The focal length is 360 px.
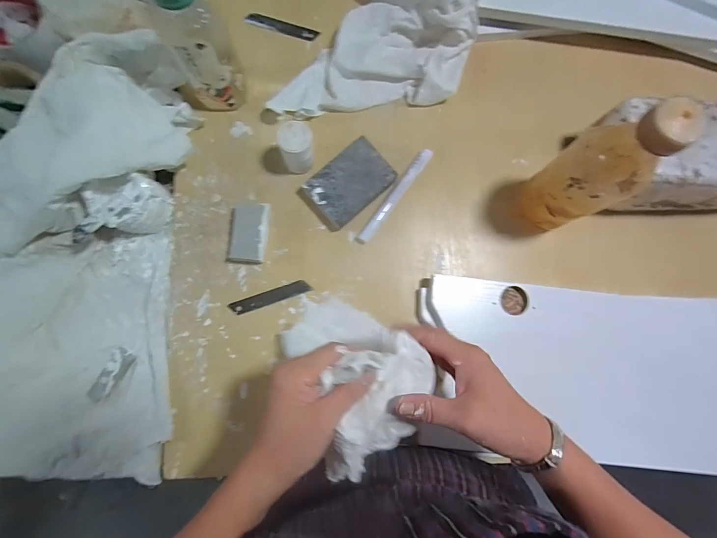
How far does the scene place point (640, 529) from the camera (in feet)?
0.830

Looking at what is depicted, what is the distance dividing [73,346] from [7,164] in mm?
219

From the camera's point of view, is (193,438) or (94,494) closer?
(193,438)

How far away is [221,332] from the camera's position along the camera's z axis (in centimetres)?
42.6

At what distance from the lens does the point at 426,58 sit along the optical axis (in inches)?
17.74

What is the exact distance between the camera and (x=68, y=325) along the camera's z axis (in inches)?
16.76

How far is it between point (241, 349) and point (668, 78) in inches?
27.99

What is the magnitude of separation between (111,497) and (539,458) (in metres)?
1.581

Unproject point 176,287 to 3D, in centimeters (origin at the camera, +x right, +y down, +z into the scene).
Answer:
(-21.9, 2.2, 42.9)

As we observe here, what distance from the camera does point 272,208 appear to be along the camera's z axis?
443 mm

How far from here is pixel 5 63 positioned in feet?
1.425

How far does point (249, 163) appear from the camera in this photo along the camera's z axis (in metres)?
0.449

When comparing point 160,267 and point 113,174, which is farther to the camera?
point 160,267

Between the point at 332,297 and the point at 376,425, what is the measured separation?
0.177m

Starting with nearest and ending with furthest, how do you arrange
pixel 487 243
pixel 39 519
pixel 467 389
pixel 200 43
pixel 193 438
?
pixel 467 389 → pixel 200 43 → pixel 193 438 → pixel 487 243 → pixel 39 519

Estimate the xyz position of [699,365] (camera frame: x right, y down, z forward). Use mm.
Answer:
(458, 130, 479)

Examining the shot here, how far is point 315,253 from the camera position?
1.453 feet

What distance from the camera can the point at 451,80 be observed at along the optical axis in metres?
0.461

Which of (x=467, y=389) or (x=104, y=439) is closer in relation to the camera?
(x=467, y=389)

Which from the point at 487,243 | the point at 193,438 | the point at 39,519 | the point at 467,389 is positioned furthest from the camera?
the point at 39,519

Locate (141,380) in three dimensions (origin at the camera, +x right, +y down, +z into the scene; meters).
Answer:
(-0.255, 0.131, 0.419)

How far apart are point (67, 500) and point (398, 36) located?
5.511 feet

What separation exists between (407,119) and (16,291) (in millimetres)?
525
